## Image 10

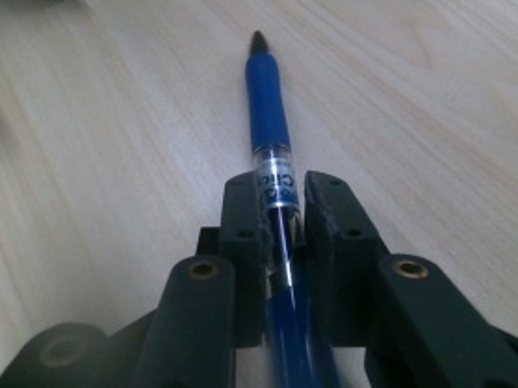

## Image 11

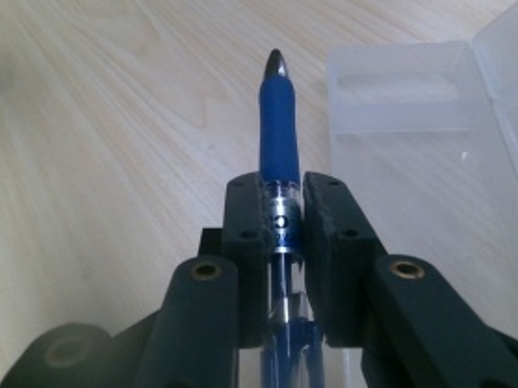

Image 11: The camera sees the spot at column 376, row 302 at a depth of 69 mm.
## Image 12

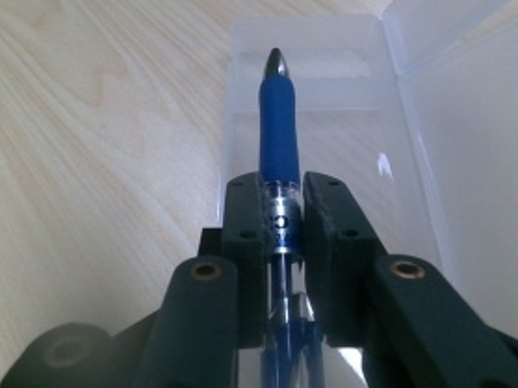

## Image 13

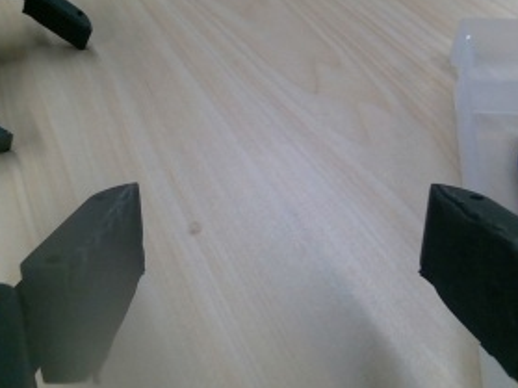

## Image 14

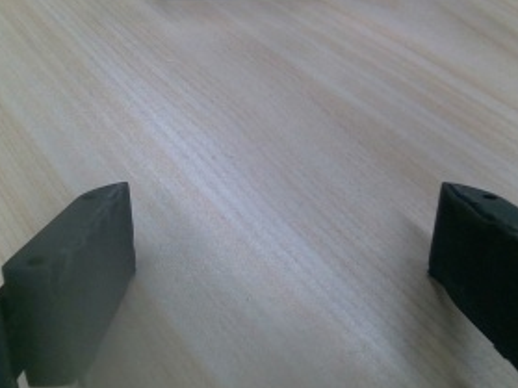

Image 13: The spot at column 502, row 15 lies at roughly 222 mm from the camera.
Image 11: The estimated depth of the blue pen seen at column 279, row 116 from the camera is 104 mm.
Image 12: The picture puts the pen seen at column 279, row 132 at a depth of 102 mm.
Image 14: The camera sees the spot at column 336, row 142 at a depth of 124 mm.
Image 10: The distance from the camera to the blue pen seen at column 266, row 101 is 126 mm.
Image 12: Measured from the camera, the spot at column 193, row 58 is 209 mm away.
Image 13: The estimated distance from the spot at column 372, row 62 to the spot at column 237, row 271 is 134 mm.
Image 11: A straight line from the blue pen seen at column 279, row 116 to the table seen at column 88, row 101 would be 177 mm long.
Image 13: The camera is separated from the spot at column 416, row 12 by 232 mm.
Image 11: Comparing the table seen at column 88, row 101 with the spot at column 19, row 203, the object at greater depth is the table seen at column 88, row 101.
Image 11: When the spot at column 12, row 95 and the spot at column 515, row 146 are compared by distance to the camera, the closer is the spot at column 515, row 146.
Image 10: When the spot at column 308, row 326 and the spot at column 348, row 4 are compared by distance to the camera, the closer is the spot at column 308, row 326.
